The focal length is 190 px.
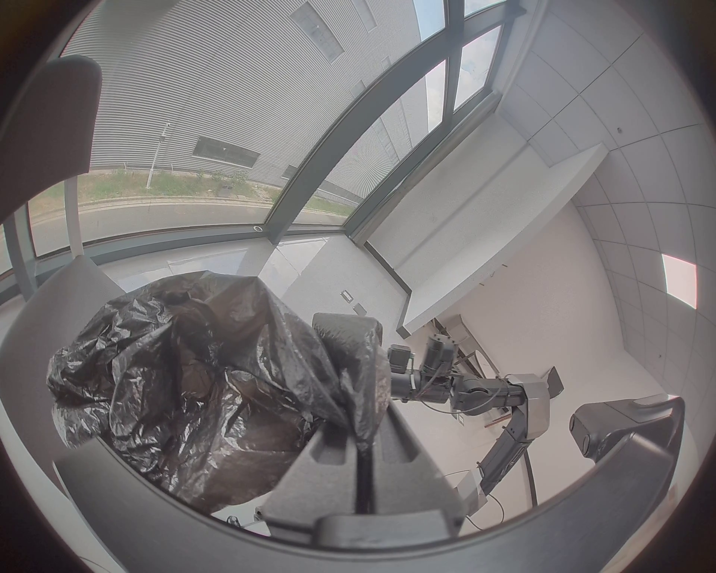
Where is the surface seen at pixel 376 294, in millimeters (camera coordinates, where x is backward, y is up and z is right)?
(-2142, -81, 204)

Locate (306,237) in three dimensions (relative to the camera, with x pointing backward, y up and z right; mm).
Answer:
(-1838, 490, -506)

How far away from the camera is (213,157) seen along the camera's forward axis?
0.638 m

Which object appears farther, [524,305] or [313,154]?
[524,305]

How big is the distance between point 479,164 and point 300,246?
262.8 cm

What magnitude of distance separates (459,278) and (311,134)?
5.510ft

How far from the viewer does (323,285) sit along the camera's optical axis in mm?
1528

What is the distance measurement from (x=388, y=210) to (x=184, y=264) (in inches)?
93.84

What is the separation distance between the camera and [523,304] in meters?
2.217

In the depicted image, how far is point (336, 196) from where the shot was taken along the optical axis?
1.832 m

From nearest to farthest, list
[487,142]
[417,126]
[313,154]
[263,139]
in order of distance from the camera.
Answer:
[263,139] → [313,154] → [417,126] → [487,142]

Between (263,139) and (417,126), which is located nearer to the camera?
(263,139)

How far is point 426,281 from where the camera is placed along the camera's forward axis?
2790 millimetres

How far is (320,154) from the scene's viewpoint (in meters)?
1.083

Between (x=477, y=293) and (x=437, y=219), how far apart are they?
3.928 ft

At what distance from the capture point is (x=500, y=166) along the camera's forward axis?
2.027 meters

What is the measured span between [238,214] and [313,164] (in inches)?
23.00

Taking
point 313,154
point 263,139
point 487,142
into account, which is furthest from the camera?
point 487,142

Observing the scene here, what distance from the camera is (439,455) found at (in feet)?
3.562

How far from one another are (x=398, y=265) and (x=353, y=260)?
3.073ft

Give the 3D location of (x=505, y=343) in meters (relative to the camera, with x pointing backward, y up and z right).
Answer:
(-2.428, -0.846, 2.242)

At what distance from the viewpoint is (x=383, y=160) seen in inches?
73.89
